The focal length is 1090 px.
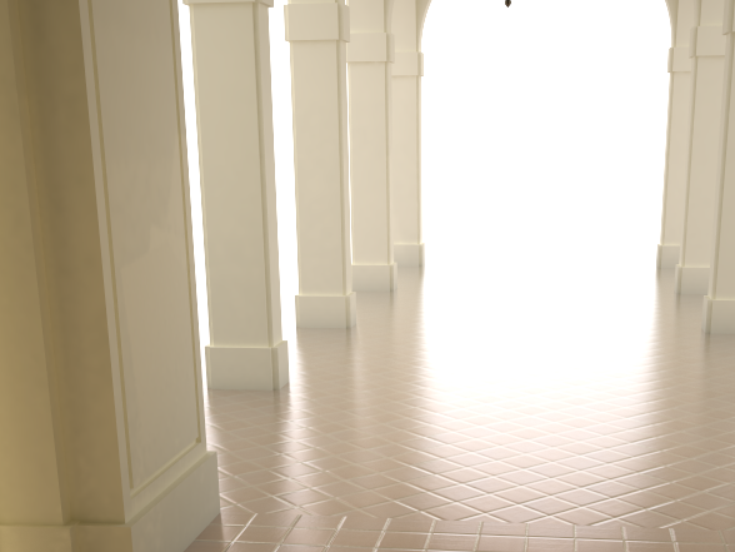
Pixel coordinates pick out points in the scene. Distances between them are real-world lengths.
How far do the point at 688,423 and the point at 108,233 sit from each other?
564cm

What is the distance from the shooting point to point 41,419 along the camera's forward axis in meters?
5.64

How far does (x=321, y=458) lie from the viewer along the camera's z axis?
8438mm

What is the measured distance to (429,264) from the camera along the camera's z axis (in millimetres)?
22448

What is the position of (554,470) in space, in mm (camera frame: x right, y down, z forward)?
(1394, 1428, 8013)

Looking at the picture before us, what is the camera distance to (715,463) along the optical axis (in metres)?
8.10

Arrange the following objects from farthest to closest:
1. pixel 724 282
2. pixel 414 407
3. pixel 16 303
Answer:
pixel 724 282 → pixel 414 407 → pixel 16 303

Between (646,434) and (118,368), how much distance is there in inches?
194

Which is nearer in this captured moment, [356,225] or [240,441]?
[240,441]

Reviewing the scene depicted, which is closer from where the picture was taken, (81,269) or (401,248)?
(81,269)

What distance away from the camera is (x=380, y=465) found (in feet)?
27.0

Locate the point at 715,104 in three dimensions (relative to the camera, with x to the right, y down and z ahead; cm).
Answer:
(532, -257, 1727)

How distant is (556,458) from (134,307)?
149 inches

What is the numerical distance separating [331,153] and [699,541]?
898 centimetres

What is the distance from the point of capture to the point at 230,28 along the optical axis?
1063 centimetres

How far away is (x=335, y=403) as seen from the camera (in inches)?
406

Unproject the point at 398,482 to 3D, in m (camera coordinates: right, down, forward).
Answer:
(0.22, 1.47, 7.78)

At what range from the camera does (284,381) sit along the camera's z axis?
1116cm

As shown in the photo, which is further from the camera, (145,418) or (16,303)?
(145,418)

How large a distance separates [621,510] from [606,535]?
516mm

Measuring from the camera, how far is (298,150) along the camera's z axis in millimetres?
14563

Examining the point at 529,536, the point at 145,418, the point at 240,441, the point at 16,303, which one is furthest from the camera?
the point at 240,441

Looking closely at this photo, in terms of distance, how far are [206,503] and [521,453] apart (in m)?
2.73
